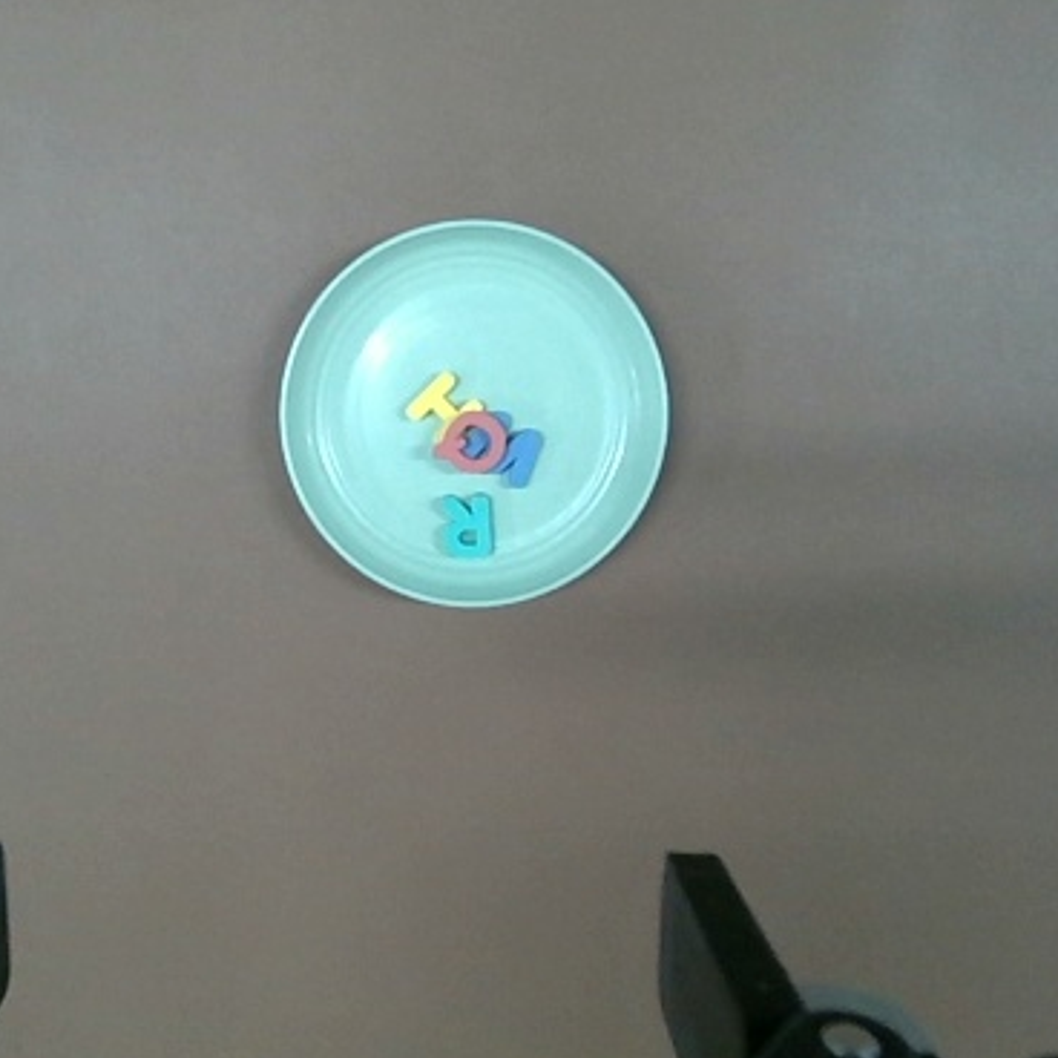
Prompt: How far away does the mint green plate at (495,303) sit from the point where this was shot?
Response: 23.1 inches

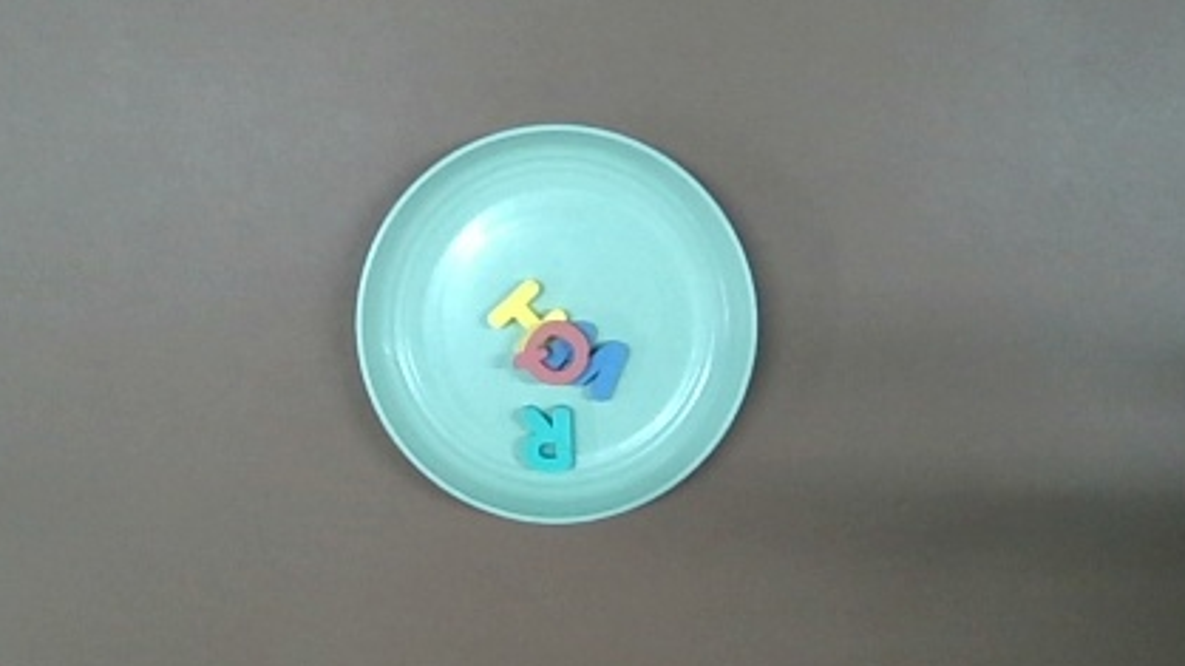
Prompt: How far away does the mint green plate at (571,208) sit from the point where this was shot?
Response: 22.1 inches

